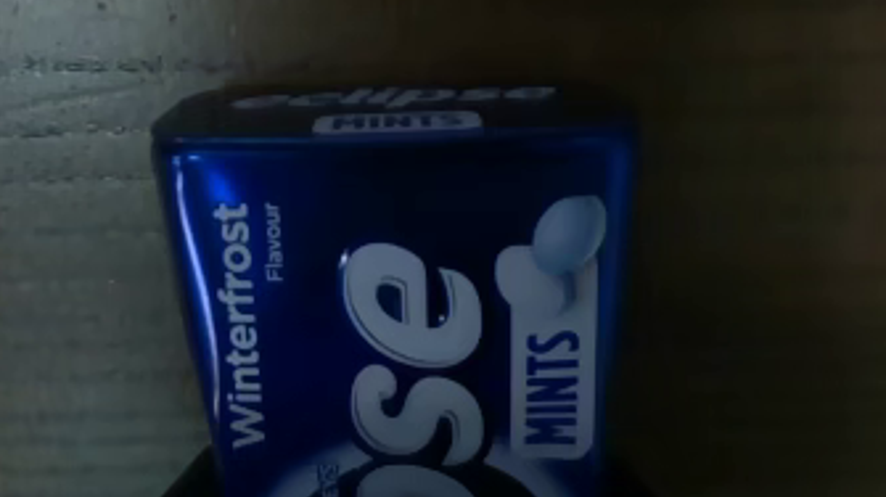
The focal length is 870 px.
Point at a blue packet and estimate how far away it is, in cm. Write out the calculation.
Location: (398, 218)
Opposite edges: (199, 371), (609, 371)
Apparent size = 609 − 199 = 410 px
Actual size ≈ 3.3 cm
Depth = focal length × actual size / apparent size = 870 × 3.3 / 410 = 7.0 cm
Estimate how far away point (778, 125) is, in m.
0.09
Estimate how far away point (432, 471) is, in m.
0.07
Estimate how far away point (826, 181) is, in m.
0.09
